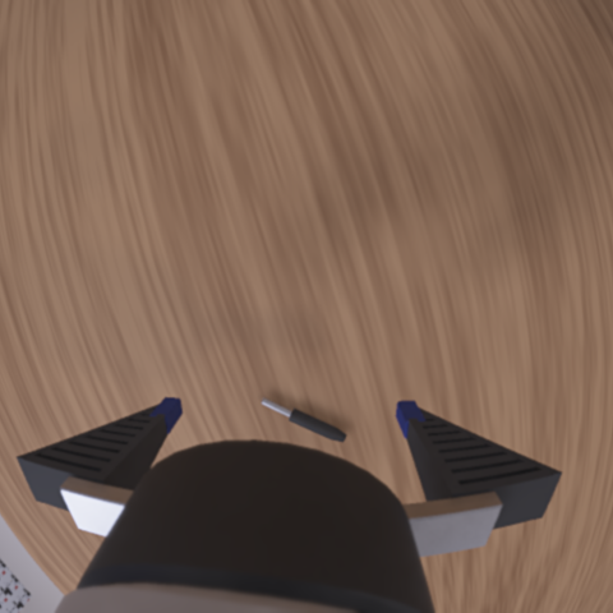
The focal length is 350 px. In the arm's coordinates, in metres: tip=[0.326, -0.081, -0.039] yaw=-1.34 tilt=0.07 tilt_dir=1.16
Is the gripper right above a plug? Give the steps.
Plug: at (308, 422)
Spot straight below the gripper: (300, 359)
Error right in the picture ≈ 0.004 m
Error up in the picture ≈ -0.034 m
Picture right, in the arm's axes = (cos(yaw), sin(yaw)) = (cos(-1.34), sin(-1.34)) = (0.229, -0.973)
Picture up, in the arm's axes = (-sin(yaw), cos(yaw)) = (0.973, 0.229)
Move = error right * picture right + error up * picture up = 0.004 * (0.229, -0.973) + (-0.034) * (0.973, 0.229) = (-0.032, -0.012) m
Goal = tip + move = (0.326, -0.081) + (-0.032, -0.012) = (0.294, -0.093) m
Length of the move = sqrt((-0.032)^2 + (-0.012)^2) = 0.034 m
Lined up (within 0.02 m)? 0.034 >= 0.02, so no
